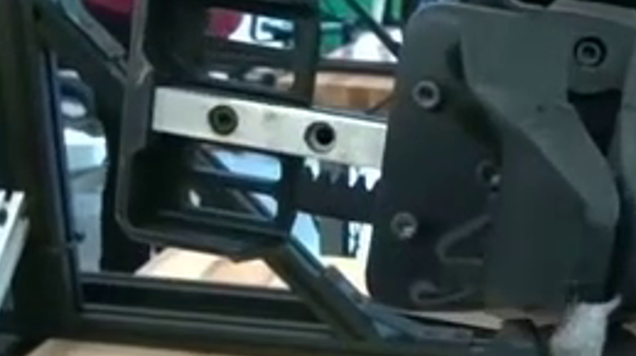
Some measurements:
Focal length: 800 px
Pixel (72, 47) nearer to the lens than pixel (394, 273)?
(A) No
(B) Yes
A
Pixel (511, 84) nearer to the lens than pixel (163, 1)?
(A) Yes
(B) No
A
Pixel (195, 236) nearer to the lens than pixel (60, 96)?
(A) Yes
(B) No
A
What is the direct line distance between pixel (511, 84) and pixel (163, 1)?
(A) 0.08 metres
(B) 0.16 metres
A
